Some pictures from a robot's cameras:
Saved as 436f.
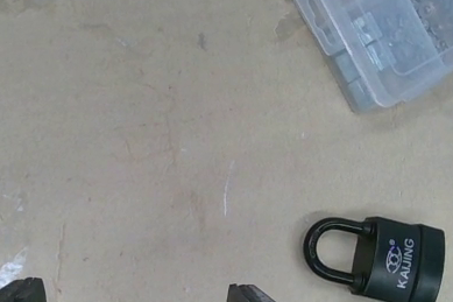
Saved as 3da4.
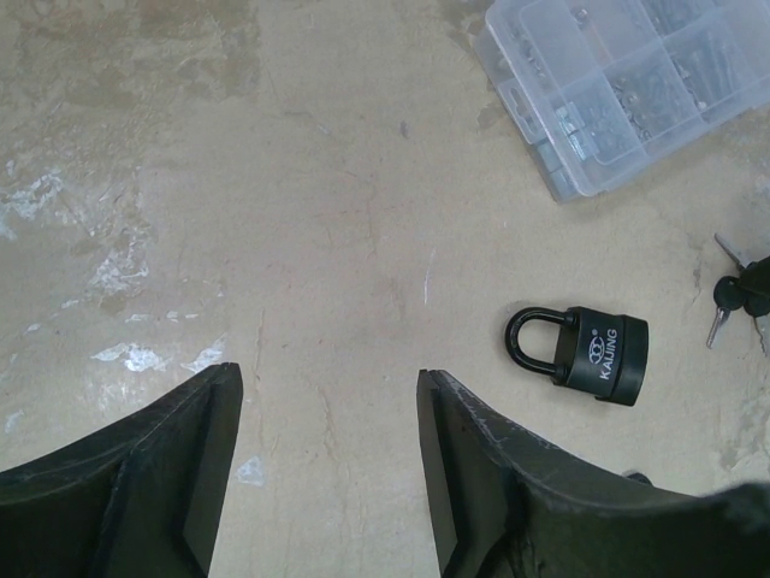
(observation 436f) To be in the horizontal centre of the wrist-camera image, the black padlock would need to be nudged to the left.
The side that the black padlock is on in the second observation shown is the right.
